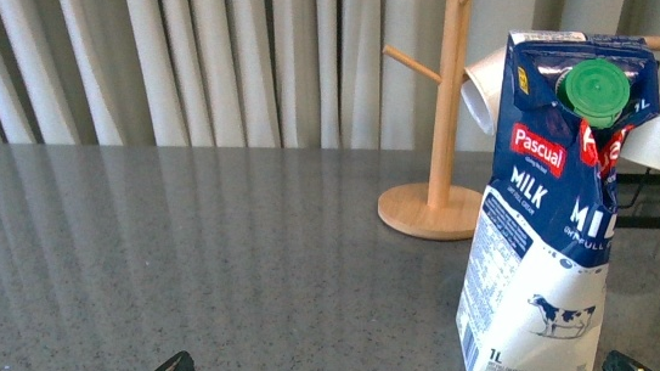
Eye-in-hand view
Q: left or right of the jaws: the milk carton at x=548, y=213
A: Right
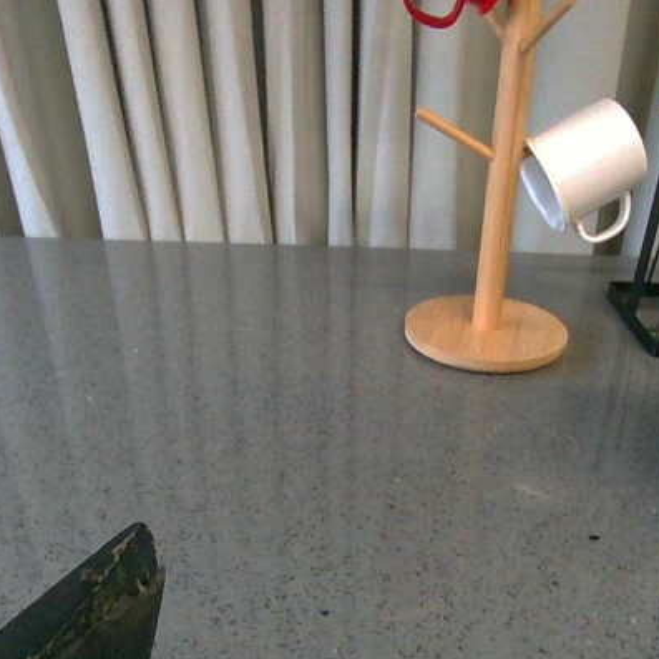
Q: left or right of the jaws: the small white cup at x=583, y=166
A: Right
